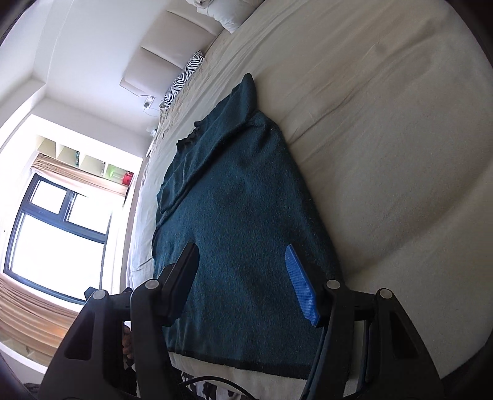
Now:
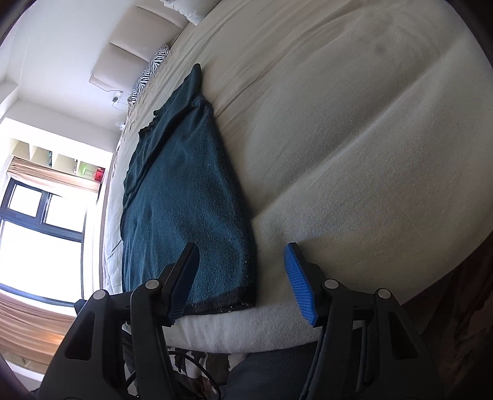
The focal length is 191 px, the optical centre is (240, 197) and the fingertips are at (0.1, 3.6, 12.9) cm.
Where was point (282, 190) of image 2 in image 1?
[385, 257]
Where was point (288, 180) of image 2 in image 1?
[394, 246]
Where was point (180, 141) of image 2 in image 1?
[237, 166]
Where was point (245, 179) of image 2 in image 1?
[340, 237]
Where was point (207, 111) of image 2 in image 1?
[276, 135]
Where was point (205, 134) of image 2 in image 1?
[281, 166]
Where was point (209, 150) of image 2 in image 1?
[288, 188]
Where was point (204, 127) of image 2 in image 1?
[278, 157]
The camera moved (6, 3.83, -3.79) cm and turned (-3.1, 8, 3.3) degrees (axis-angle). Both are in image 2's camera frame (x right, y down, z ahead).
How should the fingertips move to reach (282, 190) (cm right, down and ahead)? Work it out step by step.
Same point in image 1: (385, 257)
Lens distortion: too large to triangulate
Estimated depth ≈ 15.6 cm
Right of the camera = (x - centre x) × depth / focal length = (282 - 240) × 15.6 / 191 = 3.4 cm
Down from the camera = (y - centre y) × depth / focal length = (190 - 197) × 15.6 / 191 = -0.6 cm
From the fingertips = (right, down, depth) - fingertips = (3.4, -0.6, 15.6) - (0.1, 3.6, 12.9) = (3.3, -4.2, 2.7) cm
If I closed now, would that point be between the fingertips? no
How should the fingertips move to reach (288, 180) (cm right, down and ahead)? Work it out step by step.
Same point in image 1: (394, 246)
Lens distortion: too large to triangulate
Estimated depth ≈ 15.3 cm
Right of the camera ≈ 4.0 cm
Down from the camera ≈ -1.4 cm
From the fingertips = (right, down, depth) - fingertips = (4.0, -1.4, 15.3) - (0.1, 3.6, 12.9) = (3.9, -5.0, 2.4) cm
If I closed now, would that point be between the fingertips? no
